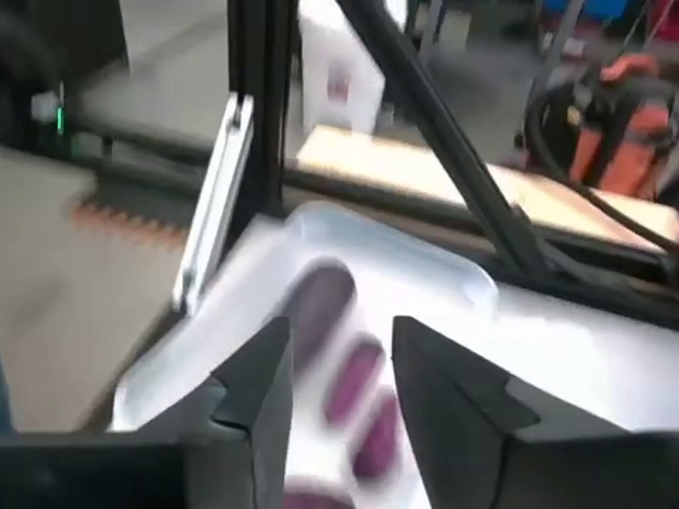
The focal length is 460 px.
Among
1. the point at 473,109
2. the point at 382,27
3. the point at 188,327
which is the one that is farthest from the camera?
the point at 473,109

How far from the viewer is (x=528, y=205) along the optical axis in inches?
17.99

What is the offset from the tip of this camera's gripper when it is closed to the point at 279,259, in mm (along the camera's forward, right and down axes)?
(183, -39, -16)

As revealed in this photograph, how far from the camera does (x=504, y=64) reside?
2827 millimetres

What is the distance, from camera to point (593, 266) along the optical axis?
15.23 inches

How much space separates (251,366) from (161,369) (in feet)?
0.471

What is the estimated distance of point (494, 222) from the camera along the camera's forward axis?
0.335 m

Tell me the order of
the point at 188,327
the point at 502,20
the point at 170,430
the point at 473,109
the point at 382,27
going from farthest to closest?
the point at 502,20
the point at 473,109
the point at 382,27
the point at 188,327
the point at 170,430

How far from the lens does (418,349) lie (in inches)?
3.48

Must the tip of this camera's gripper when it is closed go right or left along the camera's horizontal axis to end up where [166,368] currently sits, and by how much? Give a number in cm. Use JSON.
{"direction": "left", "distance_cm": 7.9}

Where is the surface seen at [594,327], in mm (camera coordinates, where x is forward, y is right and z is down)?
(357, 189, 54)

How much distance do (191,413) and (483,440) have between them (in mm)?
39

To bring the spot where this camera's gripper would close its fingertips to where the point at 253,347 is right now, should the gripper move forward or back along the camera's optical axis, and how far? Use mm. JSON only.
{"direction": "back", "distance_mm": 24}

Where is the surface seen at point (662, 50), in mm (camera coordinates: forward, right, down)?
(3167, 2087, -1328)

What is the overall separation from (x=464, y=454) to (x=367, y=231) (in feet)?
0.749

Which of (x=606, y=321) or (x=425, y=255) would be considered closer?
(x=425, y=255)

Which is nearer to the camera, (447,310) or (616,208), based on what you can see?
(447,310)

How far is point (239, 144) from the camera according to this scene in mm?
298

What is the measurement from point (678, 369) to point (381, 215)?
9.39 inches

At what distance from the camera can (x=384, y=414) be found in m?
0.268

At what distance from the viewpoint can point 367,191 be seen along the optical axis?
0.409m

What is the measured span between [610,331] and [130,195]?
0.398m

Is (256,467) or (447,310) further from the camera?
(447,310)

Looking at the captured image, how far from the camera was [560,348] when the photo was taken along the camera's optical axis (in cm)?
33.6

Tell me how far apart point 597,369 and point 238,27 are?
1.058 feet

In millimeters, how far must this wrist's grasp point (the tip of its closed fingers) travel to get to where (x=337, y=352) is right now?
185

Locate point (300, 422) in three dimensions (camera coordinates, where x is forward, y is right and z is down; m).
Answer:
(0.257, -0.022, 0.095)
